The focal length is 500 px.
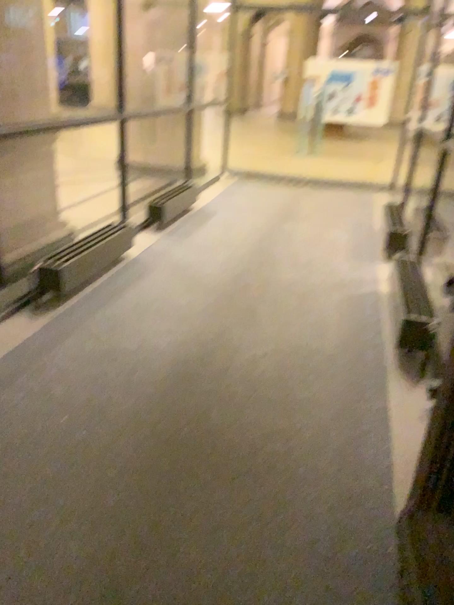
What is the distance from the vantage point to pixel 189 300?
3.73 metres

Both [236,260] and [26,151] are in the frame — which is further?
[236,260]

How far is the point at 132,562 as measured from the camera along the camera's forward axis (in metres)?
1.71

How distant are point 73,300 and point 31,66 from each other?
5.86 feet

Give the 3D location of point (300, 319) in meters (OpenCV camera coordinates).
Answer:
(0.53, 0.16, 3.55)

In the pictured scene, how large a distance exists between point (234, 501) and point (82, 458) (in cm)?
67

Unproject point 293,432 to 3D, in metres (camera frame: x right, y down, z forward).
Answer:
(0.32, 0.65, 2.40)

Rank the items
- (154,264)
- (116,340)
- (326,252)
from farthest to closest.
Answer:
(326,252) > (154,264) > (116,340)

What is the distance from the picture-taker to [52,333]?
313 cm

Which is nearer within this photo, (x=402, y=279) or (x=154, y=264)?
(x=402, y=279)

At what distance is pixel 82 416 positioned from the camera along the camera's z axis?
2.40 metres

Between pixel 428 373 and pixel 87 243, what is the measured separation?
8.65 feet

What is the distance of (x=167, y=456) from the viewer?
7.21ft

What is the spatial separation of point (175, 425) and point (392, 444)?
1.03m

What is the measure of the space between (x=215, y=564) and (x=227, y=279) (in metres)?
2.66

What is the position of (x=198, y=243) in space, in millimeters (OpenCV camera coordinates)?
(-271, -518, 4953)

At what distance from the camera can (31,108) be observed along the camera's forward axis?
12.4 feet

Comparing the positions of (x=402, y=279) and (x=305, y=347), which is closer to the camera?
(x=305, y=347)

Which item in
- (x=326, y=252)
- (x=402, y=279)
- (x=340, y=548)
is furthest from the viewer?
(x=326, y=252)

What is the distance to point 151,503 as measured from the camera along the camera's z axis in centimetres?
195

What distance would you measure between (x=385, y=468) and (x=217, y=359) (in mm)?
1139

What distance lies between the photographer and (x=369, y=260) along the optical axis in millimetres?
4797

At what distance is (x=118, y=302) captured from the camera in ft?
11.8
